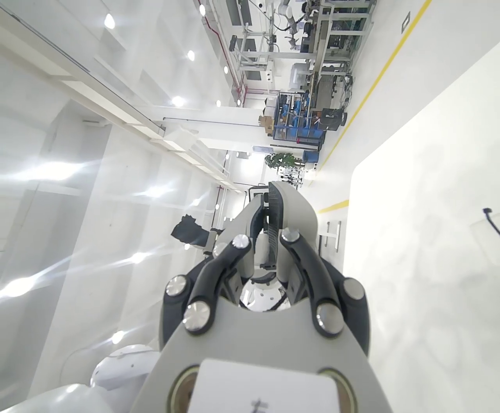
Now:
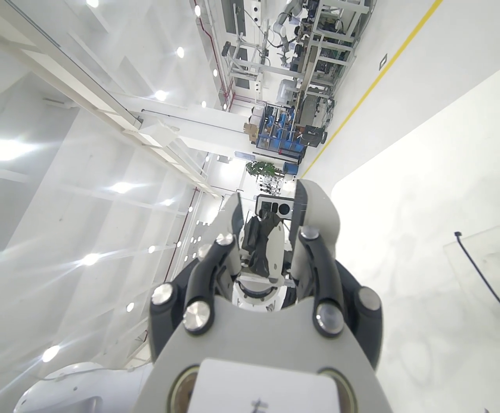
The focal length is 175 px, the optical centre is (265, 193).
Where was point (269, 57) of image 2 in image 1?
[277, 42]
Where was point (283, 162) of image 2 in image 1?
[302, 150]
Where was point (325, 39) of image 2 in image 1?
[336, 10]
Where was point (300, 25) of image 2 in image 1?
[307, 1]
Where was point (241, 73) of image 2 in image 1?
[251, 65]
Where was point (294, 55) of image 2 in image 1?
[304, 35]
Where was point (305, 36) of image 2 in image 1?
[314, 11]
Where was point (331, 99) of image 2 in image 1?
[348, 76]
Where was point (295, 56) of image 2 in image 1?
[304, 36]
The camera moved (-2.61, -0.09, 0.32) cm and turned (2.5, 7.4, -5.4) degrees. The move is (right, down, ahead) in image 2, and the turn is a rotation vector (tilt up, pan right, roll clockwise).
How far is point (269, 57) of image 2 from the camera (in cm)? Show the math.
Same point in image 1: (277, 42)
Lens distortion: small
With the camera's turn undone = (277, 42) rotated by (-2.5, -7.4, 5.4) degrees = (268, 56)
Parallax in x = 268 - 269 = -1 px, too small to triangulate
Estimated depth ≈ 407.6 cm
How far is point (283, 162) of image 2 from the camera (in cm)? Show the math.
Same point in image 1: (302, 150)
Lens distortion: small
With the camera's turn undone = (302, 150) rotated by (-2.5, -7.4, 5.4) degrees = (282, 161)
Parallax in x = 282 - 283 = -1 px, too small to triangulate
Estimated depth ≈ 572.0 cm
